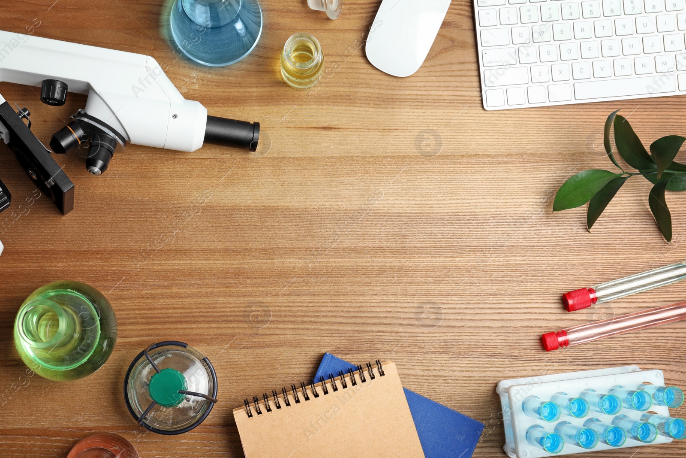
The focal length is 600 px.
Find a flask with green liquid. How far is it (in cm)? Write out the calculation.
Pixel: (65, 330)
Edges: (16, 349), (114, 312)
Size in the image = √((114 - 16)² + (349 - 312)²) = 105 px
Real size ≈ 8.3 cm
Distance = focal length · real size / size in the image = 600 · 8.3 / 105 = 47.4 cm
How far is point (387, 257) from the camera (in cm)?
55.2
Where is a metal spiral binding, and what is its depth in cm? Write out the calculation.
Pixel: (314, 388)
Edges: (245, 408), (383, 367)
Size in the image = √((383 - 245)² + (408 - 367)²) = 144 px
Real size ≈ 12.7 cm
Distance = focal length · real size / size in the image = 600 · 12.7 / 144 = 52.9 cm
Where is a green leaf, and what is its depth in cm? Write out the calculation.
Pixel: (581, 188)
Edges: (553, 205), (617, 173)
Size in the image = √((617 - 553)² + (205 - 173)²) = 72 px
Real size ≈ 6.5 cm
Distance = focal length · real size / size in the image = 600 · 6.5 / 72 = 54.2 cm
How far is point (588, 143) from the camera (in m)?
0.57
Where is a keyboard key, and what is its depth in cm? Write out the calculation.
Pixel: (624, 87)
Edges: (574, 91), (675, 83)
Size in the image = √((675 - 574)² + (91 - 83)²) = 101 px
Real size ≈ 9.4 cm
Distance = focal length · real size / size in the image = 600 · 9.4 / 101 = 55.8 cm
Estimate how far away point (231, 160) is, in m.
0.55
